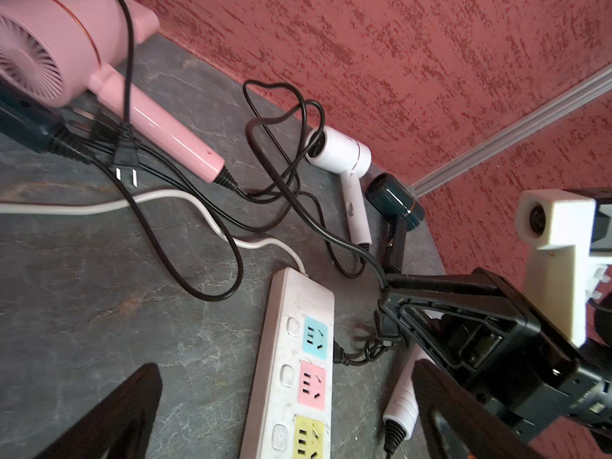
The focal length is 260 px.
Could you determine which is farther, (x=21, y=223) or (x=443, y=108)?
(x=443, y=108)

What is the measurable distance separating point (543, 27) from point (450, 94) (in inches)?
6.02

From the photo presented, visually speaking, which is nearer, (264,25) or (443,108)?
(264,25)

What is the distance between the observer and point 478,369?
186 millimetres

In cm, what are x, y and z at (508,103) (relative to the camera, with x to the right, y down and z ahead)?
(46.0, -27.0, 62.6)

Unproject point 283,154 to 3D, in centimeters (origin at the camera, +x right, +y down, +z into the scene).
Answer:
(-3.9, -11.6, 42.3)

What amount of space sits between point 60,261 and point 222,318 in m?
0.134

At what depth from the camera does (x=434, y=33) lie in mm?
446

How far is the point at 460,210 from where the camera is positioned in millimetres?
775

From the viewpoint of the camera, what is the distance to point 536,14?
45.6 centimetres

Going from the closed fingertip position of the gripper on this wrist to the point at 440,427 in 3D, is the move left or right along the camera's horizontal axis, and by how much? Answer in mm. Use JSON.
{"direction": "right", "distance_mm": 50}

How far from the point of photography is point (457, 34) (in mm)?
454

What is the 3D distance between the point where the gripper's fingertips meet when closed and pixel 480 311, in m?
0.147

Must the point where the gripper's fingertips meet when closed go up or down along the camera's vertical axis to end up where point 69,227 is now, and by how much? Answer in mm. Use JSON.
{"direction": "up", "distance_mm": 51}

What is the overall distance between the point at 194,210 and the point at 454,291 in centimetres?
24.9

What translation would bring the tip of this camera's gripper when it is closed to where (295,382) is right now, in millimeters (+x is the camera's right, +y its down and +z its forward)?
(-3, 82, 142)

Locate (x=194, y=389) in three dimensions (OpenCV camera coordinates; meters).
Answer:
(-0.092, 0.123, 0.205)

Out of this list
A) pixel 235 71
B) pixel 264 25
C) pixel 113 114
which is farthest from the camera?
pixel 235 71

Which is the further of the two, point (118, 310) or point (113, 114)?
point (113, 114)

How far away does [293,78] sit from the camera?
1.525 feet

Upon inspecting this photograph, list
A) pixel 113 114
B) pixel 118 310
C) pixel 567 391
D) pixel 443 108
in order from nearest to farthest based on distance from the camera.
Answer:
pixel 567 391 → pixel 118 310 → pixel 113 114 → pixel 443 108

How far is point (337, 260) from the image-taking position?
410 millimetres

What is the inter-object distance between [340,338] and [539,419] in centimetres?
20.5

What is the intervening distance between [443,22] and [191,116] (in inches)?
16.66

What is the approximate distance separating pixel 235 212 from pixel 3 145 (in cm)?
19.8

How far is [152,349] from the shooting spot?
195 mm

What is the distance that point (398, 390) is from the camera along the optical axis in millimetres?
352
